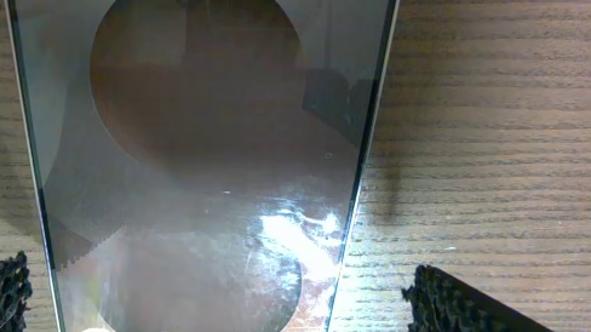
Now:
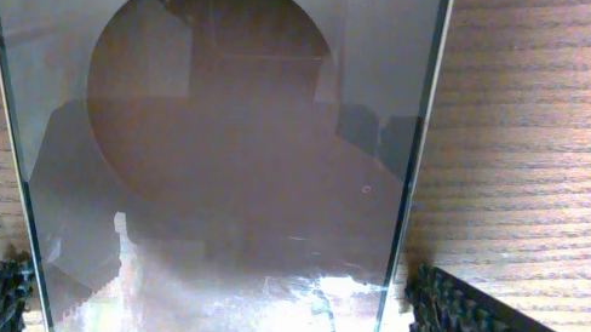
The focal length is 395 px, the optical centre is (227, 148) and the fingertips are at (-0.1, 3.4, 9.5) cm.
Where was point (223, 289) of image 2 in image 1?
[205, 242]
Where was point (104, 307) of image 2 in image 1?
[103, 257]
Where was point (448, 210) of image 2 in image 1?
[401, 177]
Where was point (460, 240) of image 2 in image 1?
[411, 204]
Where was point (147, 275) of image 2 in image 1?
[140, 229]
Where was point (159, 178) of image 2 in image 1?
[151, 142]
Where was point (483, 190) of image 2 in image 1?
[430, 161]
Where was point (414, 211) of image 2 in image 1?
[373, 177]
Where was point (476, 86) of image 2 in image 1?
[423, 70]
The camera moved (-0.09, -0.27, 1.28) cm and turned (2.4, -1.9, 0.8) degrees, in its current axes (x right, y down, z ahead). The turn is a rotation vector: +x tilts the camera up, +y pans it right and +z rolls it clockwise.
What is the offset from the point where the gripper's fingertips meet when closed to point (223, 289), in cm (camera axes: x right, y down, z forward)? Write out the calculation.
Same point in image 1: (205, 242)
Lens distortion: small
Without the rotation = (205, 242) rotated by (-2.4, 1.9, -0.8) degrees = (219, 260)
Parallax in y = 260 - 289 = -29 px
Pixels from centre = 260 - 148 = 112 px
Depth = (focal length * move down - pixels from centre * move ahead) / parallax = (395 * (-0.27) - 112 * 1.28) / (-29) = (-106.65 - 143.36) / (-29) = -250.01 / (-29) = 8.6 cm
Right of the camera = (x - centre x) * depth / focal length = (223 - 227) * 8.6 / 395 = -0.1 cm
Down from the camera = (y - centre y) * depth / focal length = (289 - 148) * 8.6 / 395 = 3.1 cm
Offset = (right, down, depth) - fingertips = (-0.1, 3.1, 8.6) - (-0.1, 3.4, 9.5) = (0.0, -0.3, -0.9) cm
Between the fingers? yes
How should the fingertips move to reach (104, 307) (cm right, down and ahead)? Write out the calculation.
Same point in image 1: (103, 257)
Lens distortion: small
Without the rotation = (103, 257) rotated by (-2.4, 1.9, -0.8) degrees = (117, 276)
Parallax in y = 276 - 307 = -31 px
Pixels from centre = 276 - 148 = 128 px
Depth = (focal length * move down - pixels from centre * move ahead) / parallax = (395 * (-0.27) - 128 * 1.28) / (-31) = (-106.65 - 163.84) / (-31) = -270.49 / (-31) = 8.7 cm
Right of the camera = (x - centre x) * depth / focal length = (104 - 227) * 8.7 / 395 = -2.7 cm
Down from the camera = (y - centre y) * depth / focal length = (307 - 148) * 8.7 / 395 = 3.5 cm
Offset = (right, down, depth) - fingertips = (-2.7, 3.5, 8.7) - (-0.1, 3.4, 9.5) = (-2.6, 0.1, -0.8) cm
Between the fingers? maybe
